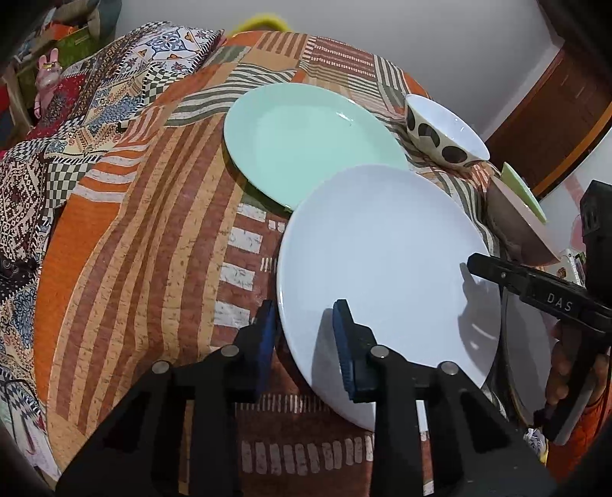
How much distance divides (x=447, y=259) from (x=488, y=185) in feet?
0.479

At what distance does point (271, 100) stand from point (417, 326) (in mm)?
241

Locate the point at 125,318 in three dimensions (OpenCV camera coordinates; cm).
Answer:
(-11.4, 4.5, 11.0)

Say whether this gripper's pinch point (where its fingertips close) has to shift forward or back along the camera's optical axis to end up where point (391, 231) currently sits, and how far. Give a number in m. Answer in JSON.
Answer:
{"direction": "forward", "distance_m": 0.038}

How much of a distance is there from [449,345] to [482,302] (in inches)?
2.17

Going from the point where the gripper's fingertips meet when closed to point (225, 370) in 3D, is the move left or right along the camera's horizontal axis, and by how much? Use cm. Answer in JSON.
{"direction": "left", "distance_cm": 2.7}

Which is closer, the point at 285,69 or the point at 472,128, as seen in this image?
the point at 285,69

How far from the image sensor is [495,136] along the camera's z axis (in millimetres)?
1505

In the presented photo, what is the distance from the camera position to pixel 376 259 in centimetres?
15.6

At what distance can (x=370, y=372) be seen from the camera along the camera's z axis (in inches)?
2.79

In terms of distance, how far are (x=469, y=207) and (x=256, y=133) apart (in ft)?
0.744

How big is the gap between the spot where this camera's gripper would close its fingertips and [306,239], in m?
0.039

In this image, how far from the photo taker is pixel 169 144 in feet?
0.601

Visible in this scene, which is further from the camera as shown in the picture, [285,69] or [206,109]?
[285,69]

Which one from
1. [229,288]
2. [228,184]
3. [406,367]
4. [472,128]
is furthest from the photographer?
[472,128]

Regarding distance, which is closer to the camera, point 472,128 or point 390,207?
point 390,207

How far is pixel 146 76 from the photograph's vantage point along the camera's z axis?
0.274 metres

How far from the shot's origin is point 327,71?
1.408ft

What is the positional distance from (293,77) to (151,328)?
1.376 feet

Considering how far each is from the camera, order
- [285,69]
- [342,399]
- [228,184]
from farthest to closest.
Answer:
[285,69] → [228,184] → [342,399]

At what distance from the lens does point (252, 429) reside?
8.5cm

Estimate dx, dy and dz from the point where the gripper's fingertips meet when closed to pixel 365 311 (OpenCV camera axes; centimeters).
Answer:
(3.6, 0.4, 0.5)

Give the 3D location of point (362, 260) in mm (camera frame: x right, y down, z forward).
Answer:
(36, 8, 150)

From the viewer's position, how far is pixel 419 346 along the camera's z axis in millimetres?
135

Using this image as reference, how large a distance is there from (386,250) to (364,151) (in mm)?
120

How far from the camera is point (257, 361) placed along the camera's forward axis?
0.076m

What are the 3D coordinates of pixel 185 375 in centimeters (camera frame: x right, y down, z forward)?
(-4.2, 4.5, 6.5)
